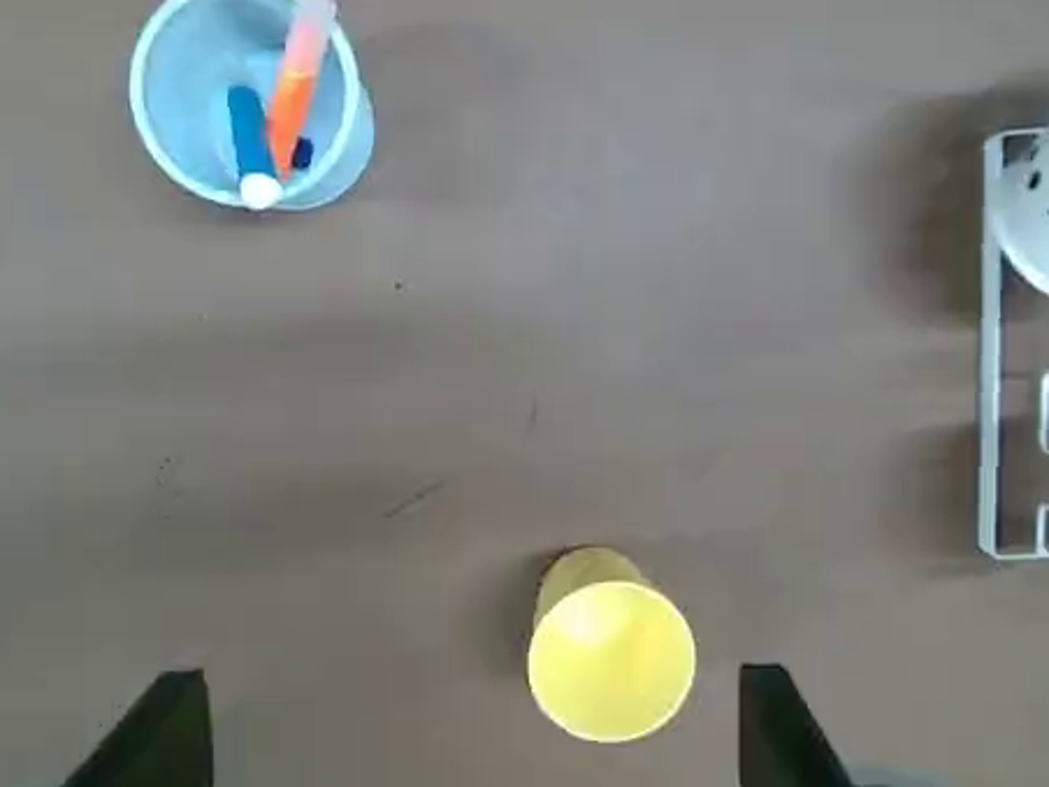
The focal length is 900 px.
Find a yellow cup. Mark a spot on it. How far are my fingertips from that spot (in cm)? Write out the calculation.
Where the fingertips would meet: at (482, 674), depth ≈ 15.6 cm
Yellow cup: at (613, 660), depth ≈ 42.4 cm
Forward = object depth − fingertip depth = 42.4 − 15.6 = 26.8 cm
Right of the fingertips ≈ 4.7 cm
Down from the fingertips ≈ 8.8 cm
Distance = √(forward² + right² + down²) = √(26.8² + 4.7² + 8.8²) = 28.6 cm
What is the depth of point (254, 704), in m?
0.481
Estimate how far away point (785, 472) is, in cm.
48.0
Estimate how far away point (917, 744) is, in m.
0.501
